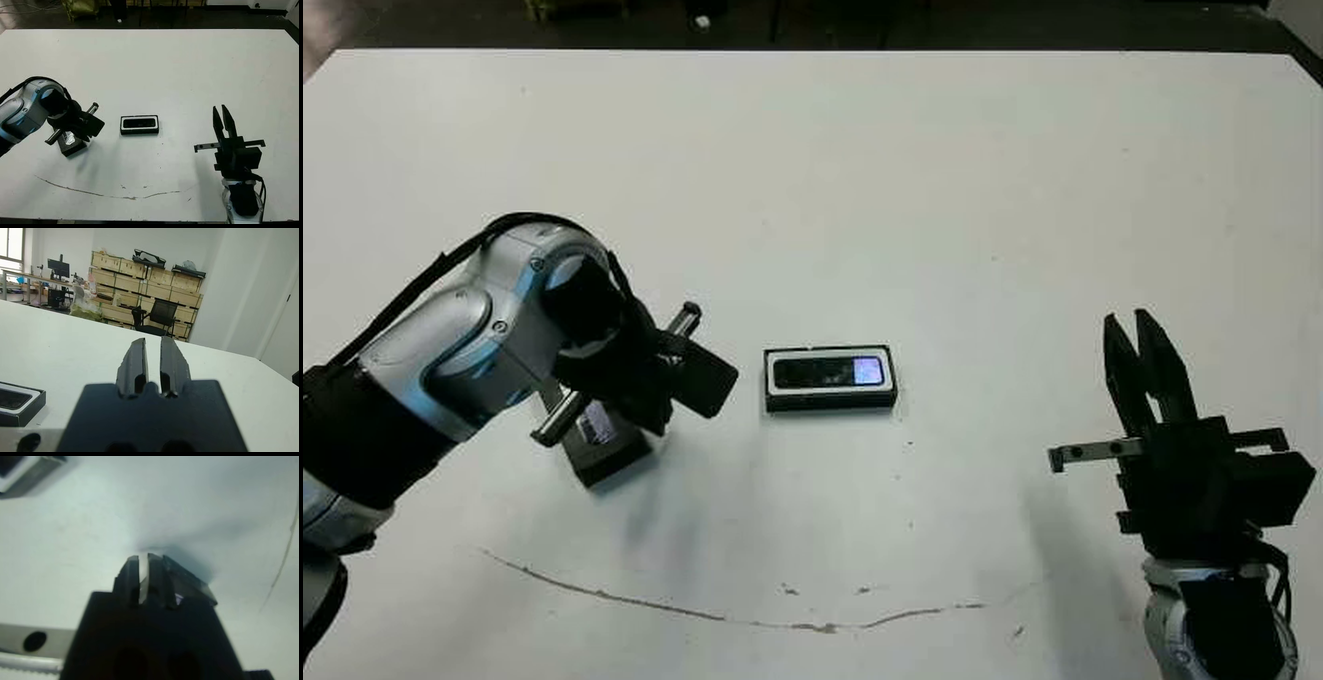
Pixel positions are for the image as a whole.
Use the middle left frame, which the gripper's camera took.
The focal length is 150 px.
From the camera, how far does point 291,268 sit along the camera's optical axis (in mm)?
2045

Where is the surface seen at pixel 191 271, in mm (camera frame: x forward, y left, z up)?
(2621, -699, 1136)

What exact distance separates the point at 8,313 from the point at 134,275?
2576mm

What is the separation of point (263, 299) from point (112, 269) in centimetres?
253.7

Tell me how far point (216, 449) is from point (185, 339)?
114.45 inches

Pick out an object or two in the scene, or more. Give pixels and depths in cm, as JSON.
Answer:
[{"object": "office chair", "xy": [162, 315], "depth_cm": 257.6}, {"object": "box", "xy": [11, 404], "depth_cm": 17.1}]

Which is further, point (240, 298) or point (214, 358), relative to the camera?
point (240, 298)

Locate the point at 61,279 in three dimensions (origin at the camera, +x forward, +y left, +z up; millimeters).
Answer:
(3226, 1766, 1206)

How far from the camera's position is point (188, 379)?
7.6 centimetres

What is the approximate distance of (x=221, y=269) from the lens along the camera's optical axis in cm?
228.7

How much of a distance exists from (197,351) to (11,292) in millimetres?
4699

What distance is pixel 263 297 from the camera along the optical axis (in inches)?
86.78

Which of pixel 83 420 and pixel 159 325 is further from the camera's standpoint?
pixel 159 325

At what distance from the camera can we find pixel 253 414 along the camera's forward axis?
0.28m

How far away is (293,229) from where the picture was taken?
194.8 cm

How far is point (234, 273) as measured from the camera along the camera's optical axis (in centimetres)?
226.3

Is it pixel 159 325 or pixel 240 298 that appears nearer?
pixel 240 298

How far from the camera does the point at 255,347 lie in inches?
92.35
